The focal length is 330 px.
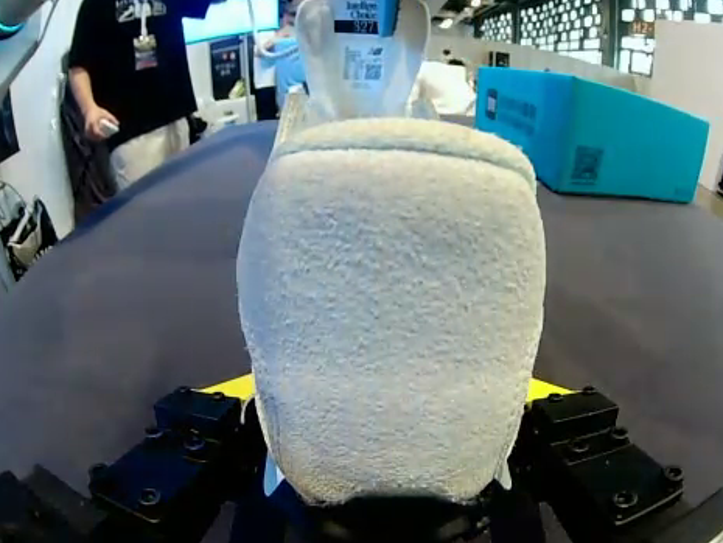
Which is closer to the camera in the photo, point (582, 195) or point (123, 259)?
point (123, 259)

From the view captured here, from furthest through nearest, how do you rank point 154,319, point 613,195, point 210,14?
1. point 210,14
2. point 613,195
3. point 154,319

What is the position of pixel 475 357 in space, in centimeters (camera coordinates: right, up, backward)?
(2.0, -1.6, -5.5)

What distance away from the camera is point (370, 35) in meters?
0.147

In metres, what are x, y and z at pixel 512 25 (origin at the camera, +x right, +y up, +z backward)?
(3.342, 5.613, -5.318)

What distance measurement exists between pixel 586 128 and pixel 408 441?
1.241 ft

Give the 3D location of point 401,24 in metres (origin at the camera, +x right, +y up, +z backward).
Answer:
(0.019, 0.133, -0.139)

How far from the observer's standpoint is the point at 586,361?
0.141 m

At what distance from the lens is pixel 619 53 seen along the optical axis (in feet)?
11.920

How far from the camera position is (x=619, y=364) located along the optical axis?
0.441 feet

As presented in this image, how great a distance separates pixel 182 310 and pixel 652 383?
28.8 cm

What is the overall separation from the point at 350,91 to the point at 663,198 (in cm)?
46.6

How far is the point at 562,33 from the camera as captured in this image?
14.963ft

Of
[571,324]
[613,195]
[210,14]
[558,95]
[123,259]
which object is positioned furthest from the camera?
[210,14]

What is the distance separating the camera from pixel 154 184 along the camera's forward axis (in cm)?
43.8

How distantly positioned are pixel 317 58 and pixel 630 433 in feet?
0.831

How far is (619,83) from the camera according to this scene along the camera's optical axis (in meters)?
3.882

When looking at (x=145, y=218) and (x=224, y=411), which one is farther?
(x=145, y=218)

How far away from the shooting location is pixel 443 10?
5.489 meters

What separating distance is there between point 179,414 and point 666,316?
27.2cm

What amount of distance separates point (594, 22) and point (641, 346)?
7480 millimetres

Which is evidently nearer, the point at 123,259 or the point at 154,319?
the point at 154,319

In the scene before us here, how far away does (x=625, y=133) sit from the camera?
0.270 meters
